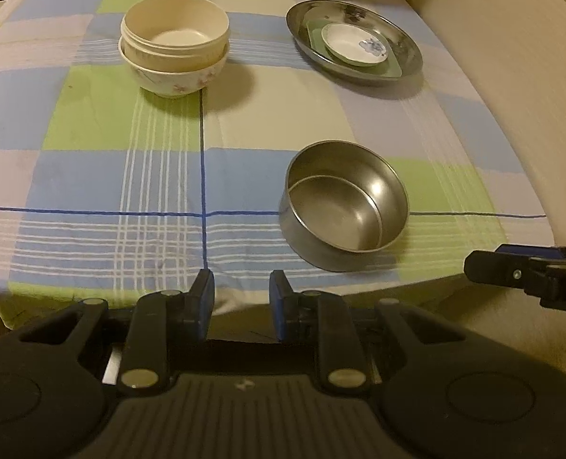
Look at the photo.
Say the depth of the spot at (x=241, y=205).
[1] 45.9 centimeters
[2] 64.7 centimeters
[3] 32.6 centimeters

[3] 32.6 centimeters

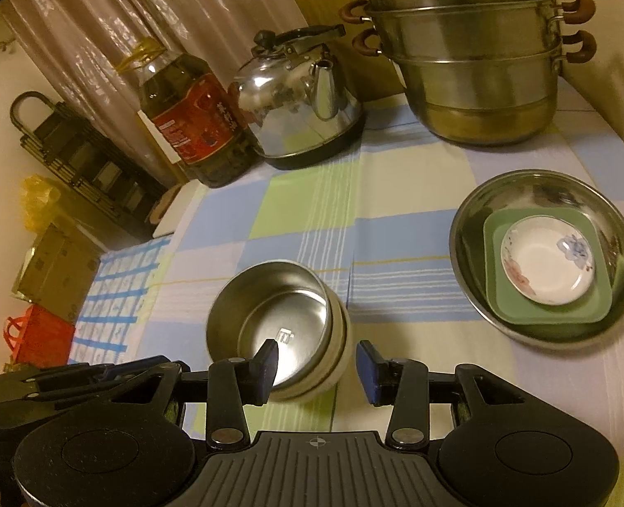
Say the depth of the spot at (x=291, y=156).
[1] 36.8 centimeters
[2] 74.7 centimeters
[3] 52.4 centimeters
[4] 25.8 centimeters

[3] 52.4 centimeters

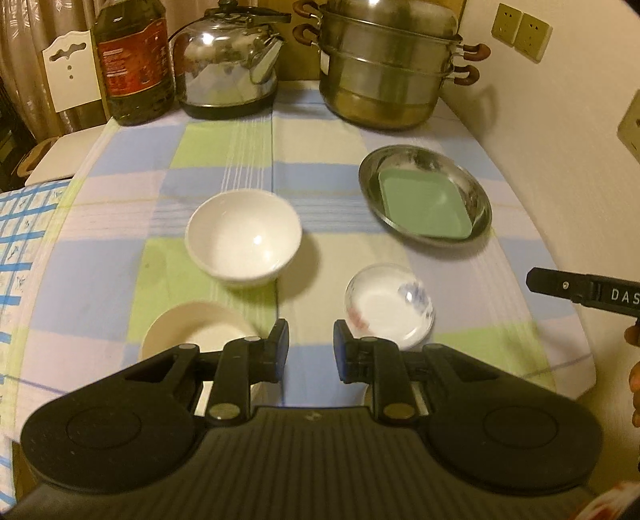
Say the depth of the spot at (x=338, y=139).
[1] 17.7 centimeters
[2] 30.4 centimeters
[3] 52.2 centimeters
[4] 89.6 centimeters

[3] 52.2 centimeters

